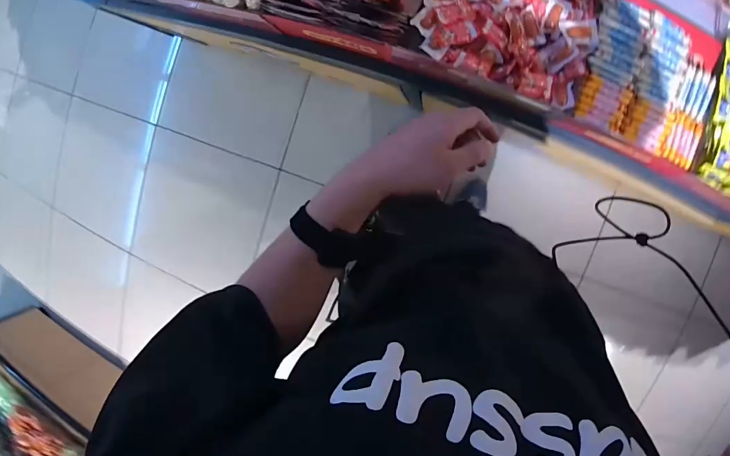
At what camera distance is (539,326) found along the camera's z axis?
1.072 ft

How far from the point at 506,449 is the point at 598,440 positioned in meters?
0.071

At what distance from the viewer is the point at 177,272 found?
66.91 inches

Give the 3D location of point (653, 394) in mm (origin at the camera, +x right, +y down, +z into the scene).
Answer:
(1344, 805, 1538)

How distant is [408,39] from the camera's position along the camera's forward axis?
66.0cm

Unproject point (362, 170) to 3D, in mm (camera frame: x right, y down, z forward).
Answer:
(-2, -49, 362)

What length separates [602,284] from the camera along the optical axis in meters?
1.470

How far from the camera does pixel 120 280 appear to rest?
171.3 centimetres

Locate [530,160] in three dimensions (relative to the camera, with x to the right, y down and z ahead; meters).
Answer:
(0.580, -0.227, 1.393)

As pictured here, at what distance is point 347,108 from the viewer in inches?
58.77

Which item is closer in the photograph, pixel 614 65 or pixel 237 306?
pixel 237 306

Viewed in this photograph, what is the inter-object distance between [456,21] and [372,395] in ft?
1.987

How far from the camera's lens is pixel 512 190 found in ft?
4.637

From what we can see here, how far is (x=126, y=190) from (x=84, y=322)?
0.772m

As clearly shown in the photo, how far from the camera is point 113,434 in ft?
0.715

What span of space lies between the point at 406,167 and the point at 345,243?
8.5 centimetres

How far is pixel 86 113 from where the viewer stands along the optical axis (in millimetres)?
1620

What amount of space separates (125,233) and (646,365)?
238.7cm

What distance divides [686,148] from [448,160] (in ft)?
2.000
